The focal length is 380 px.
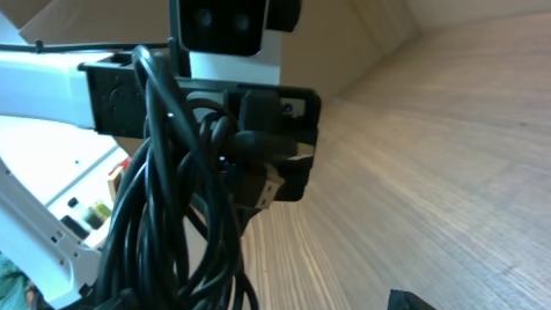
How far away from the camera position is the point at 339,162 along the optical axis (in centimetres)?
64.9

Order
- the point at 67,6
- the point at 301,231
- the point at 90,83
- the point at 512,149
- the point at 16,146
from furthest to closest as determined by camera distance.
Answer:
the point at 16,146, the point at 67,6, the point at 301,231, the point at 512,149, the point at 90,83

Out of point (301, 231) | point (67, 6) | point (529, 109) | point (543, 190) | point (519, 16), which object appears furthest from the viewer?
point (67, 6)

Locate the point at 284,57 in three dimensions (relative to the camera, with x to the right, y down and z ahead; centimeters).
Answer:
(2.1, -24.0, 93.6)

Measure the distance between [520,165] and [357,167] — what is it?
248 millimetres

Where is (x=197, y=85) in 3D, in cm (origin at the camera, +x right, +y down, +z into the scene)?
(-4.2, -3.8, 20.4)

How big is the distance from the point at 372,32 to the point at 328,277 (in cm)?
70.0

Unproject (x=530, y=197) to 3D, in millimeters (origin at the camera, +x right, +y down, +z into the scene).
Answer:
(232, 39, 341)

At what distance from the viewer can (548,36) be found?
1.788 feet

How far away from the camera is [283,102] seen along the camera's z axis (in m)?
0.223

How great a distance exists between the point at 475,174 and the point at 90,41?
89.0cm

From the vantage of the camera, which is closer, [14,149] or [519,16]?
[519,16]

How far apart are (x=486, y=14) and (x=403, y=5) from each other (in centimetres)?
24.9

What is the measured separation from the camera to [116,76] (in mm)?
274

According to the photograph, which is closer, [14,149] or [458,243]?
[458,243]

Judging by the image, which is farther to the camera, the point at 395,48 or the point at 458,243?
the point at 395,48

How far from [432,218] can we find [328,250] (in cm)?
13.5

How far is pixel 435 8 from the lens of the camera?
0.841 m

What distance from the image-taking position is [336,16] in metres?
0.928

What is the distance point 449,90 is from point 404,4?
42.3cm

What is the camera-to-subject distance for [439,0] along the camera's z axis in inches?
32.07

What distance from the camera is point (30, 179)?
2420 millimetres

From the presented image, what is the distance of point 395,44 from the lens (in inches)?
37.56
